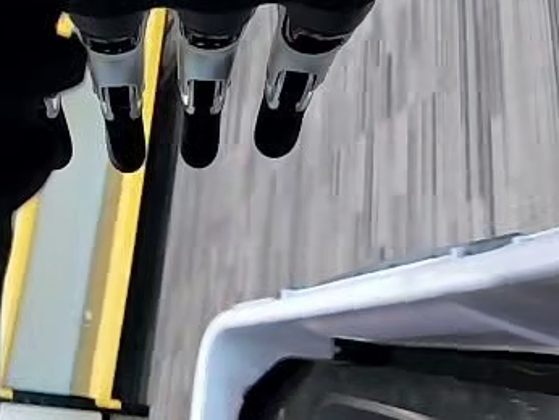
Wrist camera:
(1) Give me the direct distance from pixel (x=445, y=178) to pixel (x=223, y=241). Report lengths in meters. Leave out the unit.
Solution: 0.614
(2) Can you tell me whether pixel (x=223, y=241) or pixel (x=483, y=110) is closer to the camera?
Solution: pixel (x=483, y=110)
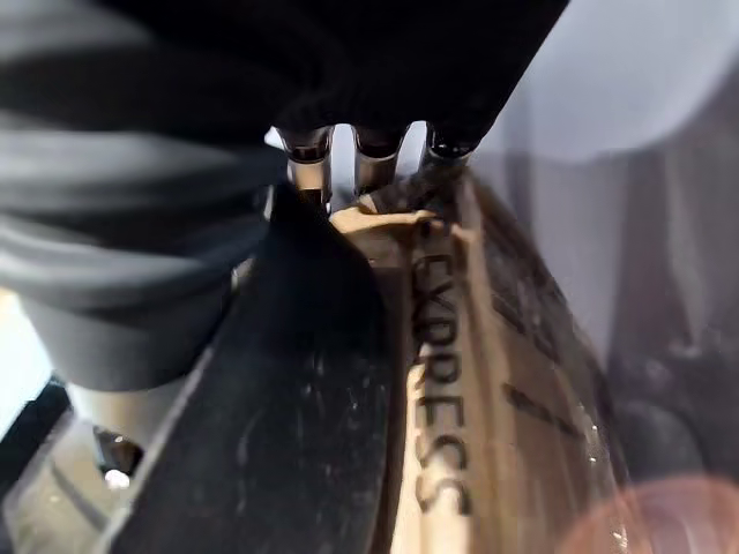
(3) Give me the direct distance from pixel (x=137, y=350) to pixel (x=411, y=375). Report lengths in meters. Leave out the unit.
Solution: 0.057
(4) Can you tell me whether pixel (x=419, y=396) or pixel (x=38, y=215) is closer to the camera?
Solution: pixel (x=38, y=215)
